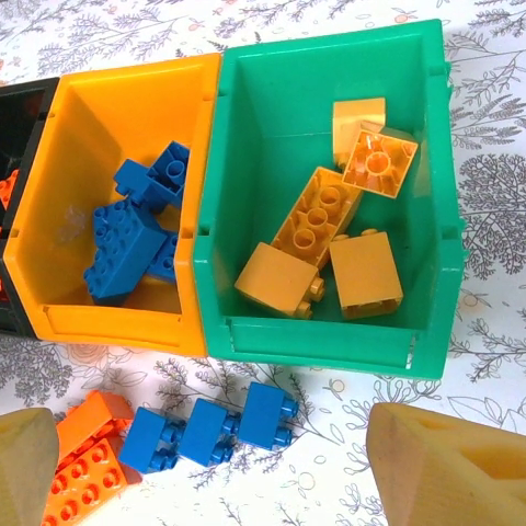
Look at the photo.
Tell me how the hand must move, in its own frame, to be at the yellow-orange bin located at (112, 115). 6.9 centimeters to the left, 3.7 centimeters up, 26.4 centimeters forward
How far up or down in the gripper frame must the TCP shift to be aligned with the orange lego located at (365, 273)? 3.1 centimeters down
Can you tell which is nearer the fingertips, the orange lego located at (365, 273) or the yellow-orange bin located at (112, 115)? The orange lego
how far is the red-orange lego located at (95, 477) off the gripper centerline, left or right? 6.6 centimeters to the left
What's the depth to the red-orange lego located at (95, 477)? 25.2 centimeters
